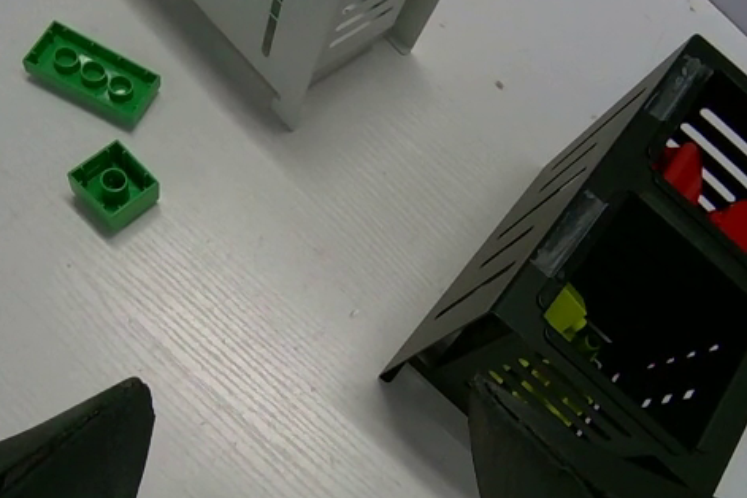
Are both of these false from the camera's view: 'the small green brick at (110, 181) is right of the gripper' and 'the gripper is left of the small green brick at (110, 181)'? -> Yes.
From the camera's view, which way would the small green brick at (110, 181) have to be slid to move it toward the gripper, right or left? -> Right.
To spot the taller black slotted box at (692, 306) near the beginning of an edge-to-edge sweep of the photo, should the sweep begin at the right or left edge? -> Right.
